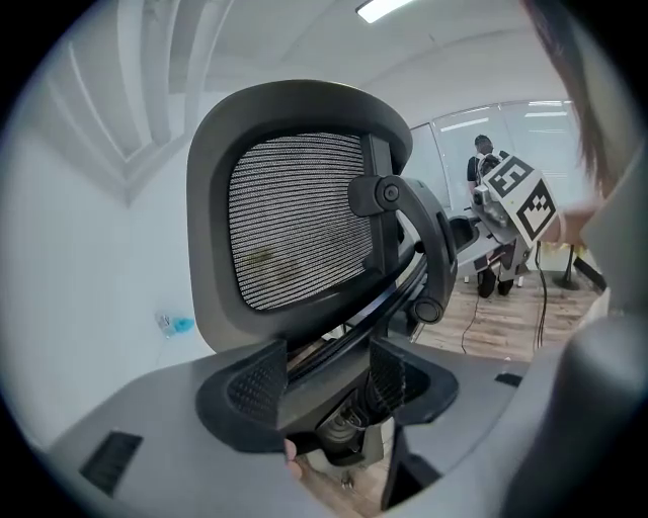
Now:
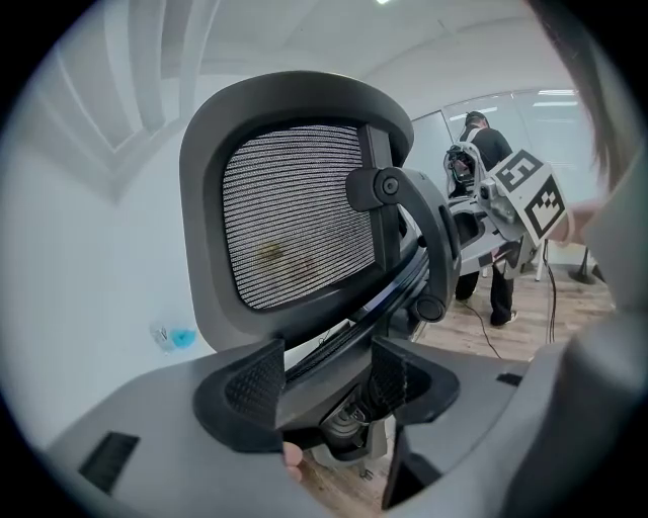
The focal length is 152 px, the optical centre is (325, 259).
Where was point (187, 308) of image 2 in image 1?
[188, 298]
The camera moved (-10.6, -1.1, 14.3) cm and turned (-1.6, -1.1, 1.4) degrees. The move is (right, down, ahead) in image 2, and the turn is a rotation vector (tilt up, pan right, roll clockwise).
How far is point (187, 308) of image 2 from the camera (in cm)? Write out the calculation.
In image 1: (188, 298)
Lens distortion: too large to triangulate
Depth by eye ≈ 61.9 cm
